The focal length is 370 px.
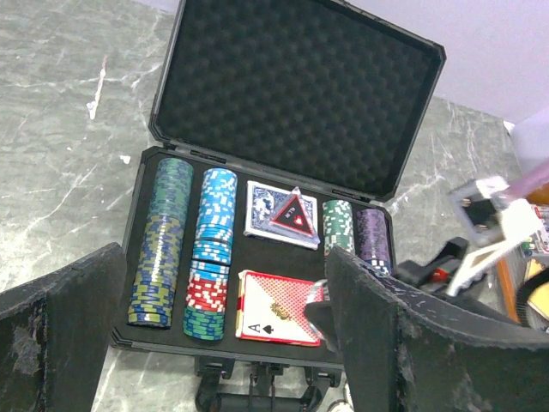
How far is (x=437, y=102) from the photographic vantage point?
779mm

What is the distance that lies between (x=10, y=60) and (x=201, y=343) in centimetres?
39.7

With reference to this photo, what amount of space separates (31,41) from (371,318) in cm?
52.4

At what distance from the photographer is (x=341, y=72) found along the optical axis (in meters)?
0.467

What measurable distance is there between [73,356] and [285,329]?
0.294 metres

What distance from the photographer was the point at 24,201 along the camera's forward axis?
14.23 inches

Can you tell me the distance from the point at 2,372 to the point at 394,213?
0.583 m

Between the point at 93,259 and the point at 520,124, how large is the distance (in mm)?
1000

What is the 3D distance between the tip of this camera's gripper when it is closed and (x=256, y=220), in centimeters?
26.2

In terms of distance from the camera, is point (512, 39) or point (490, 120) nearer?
point (512, 39)

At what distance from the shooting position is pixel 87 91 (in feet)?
1.452

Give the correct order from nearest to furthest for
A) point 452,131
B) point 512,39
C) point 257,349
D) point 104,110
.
point 257,349 < point 104,110 < point 512,39 < point 452,131

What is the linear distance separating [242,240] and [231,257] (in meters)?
0.023

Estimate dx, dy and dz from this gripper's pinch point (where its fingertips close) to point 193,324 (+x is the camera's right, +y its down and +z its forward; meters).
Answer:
(-0.055, 0.090, 0.186)

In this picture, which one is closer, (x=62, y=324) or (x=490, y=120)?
(x=62, y=324)

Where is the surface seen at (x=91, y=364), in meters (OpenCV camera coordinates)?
(-0.057, 0.049, 0.110)

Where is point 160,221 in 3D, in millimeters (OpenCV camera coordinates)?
(-112, 15, 354)

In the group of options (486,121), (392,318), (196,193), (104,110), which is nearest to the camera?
(392,318)

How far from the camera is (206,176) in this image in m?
0.405

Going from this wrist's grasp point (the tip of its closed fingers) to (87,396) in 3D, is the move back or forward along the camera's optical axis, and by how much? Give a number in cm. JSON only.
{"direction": "back", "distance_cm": 4.2}

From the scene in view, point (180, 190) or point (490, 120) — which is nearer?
point (180, 190)

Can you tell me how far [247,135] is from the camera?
1.467 feet

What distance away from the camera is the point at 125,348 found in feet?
1.030

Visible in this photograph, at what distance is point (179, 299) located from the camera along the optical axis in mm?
348

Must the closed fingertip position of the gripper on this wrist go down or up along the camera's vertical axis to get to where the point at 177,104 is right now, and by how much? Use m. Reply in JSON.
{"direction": "up", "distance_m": 0.133}

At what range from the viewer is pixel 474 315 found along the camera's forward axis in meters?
0.087

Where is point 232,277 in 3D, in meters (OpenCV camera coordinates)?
(-0.044, 0.073, 0.377)
